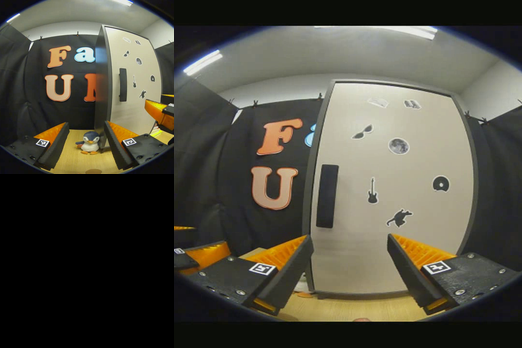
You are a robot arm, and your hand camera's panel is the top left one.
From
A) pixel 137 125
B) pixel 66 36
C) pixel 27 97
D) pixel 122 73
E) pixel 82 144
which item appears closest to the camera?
pixel 122 73

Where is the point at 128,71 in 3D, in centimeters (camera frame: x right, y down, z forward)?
(18.7, -7.8, 30.9)

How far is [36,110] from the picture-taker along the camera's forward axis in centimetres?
71.9

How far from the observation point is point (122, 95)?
10.64 inches

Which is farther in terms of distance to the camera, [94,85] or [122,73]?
[94,85]

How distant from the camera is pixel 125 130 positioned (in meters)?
0.095

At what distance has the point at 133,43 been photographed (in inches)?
12.62

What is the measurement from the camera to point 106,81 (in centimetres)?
34.9

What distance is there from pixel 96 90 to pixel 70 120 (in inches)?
18.86

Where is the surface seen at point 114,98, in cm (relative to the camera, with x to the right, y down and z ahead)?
(11.5, 5.3, 30.6)

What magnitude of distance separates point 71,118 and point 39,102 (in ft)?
1.372

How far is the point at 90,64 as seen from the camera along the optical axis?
0.793m

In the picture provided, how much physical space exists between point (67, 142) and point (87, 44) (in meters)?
1.196

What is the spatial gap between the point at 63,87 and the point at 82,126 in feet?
1.705

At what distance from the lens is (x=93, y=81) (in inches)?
29.49

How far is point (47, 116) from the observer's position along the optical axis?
740 mm

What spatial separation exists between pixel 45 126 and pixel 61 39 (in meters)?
1.317

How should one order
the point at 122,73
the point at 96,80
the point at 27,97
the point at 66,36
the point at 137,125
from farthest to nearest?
the point at 66,36 → the point at 27,97 → the point at 96,80 → the point at 137,125 → the point at 122,73

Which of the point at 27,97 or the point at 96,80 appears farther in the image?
the point at 27,97

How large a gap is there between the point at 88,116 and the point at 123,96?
0.576 m

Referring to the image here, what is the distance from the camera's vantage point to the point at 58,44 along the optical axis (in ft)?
2.645

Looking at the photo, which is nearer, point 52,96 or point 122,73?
point 122,73

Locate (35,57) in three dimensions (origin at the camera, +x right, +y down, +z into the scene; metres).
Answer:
(-0.658, -0.430, 0.758)
